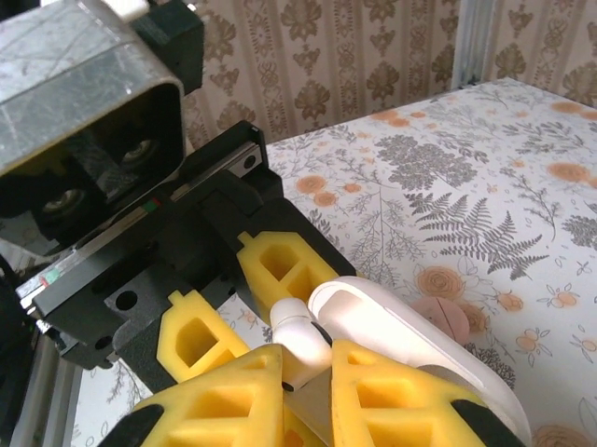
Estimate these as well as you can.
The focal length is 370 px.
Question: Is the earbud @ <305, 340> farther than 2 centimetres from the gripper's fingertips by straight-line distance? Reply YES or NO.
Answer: NO.

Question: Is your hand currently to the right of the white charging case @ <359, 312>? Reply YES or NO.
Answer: NO.

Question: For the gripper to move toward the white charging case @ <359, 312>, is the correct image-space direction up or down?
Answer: Up.

